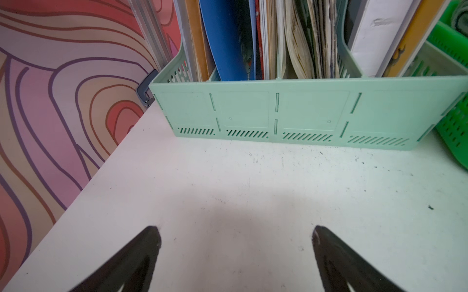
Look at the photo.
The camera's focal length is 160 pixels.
TCP to the mint-green file organizer seen at x=278, y=114 along tool axis (centimeters) = 13
the mint-green file organizer seen at x=278, y=114 vert. offset from the gripper's centerline, wrist cam (centimeters; count up as positive) = +3
the mint-green file organizer seen at x=278, y=114 offset left or right of the gripper (centimeters; positive means right) = +5
